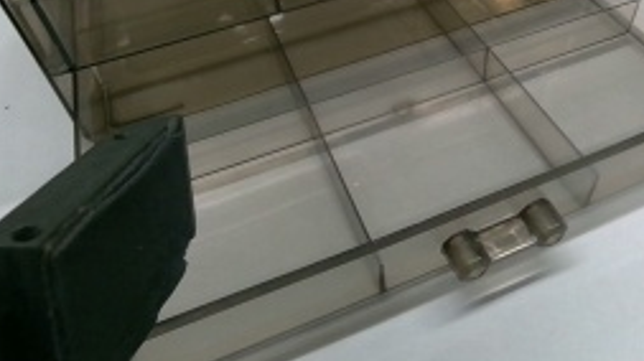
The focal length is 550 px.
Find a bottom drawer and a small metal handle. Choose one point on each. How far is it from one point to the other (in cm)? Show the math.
Bottom drawer: at (495, 85), depth ≈ 22.5 cm
Small metal handle: at (535, 227), depth ≈ 15.8 cm
Gap in the image plane ≈ 4.3 cm
Depth gap = 22.5 − 15.8 = 6.7 cm
Distance = √(gap in the image plane² + depth gap²) = √(4.3² + 6.7²) = 8.0 cm
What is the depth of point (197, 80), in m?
0.213
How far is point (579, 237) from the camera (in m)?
0.174
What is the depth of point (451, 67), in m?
0.234
